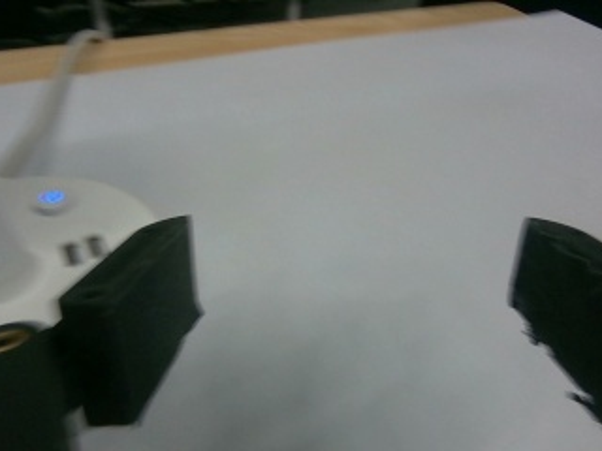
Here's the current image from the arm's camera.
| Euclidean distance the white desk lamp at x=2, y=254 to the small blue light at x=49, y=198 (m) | 0.05 |
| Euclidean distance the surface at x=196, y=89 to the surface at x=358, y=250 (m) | 0.18 |
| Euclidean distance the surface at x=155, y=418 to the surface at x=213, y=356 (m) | 0.03 |
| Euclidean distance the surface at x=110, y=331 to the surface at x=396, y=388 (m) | 0.14 |
